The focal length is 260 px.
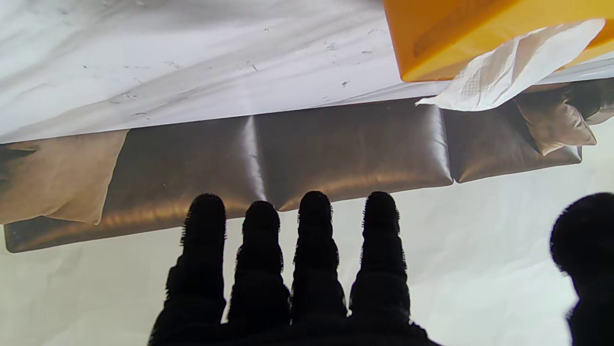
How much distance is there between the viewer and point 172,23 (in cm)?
19.1

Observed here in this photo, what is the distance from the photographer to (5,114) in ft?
0.96

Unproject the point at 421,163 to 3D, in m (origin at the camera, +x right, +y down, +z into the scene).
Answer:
(0.238, -0.022, 0.537)

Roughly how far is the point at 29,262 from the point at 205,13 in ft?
1.51

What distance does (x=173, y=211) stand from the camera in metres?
0.43

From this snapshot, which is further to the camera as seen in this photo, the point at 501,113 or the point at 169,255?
the point at 501,113

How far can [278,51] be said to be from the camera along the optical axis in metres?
0.26

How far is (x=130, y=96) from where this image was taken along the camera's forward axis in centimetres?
30.6

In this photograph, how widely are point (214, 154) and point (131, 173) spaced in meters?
0.13

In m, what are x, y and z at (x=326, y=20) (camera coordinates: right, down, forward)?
(0.017, -0.129, 0.220)

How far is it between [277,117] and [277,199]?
153 mm

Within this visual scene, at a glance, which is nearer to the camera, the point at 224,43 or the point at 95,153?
the point at 224,43

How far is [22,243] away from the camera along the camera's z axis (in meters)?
0.38

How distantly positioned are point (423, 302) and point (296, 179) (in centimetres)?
34.1

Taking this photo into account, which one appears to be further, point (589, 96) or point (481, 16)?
point (589, 96)

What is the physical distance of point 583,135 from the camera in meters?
0.65

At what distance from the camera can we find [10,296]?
37.0cm
